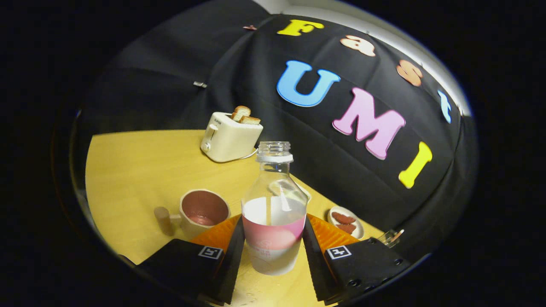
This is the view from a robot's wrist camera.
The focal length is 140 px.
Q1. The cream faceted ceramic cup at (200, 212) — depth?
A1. 0.187 m

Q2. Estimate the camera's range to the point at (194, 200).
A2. 0.169 m

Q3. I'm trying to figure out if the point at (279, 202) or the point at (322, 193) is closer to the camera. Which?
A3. The point at (279, 202)

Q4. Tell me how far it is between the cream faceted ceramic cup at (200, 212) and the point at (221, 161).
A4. 0.286 m

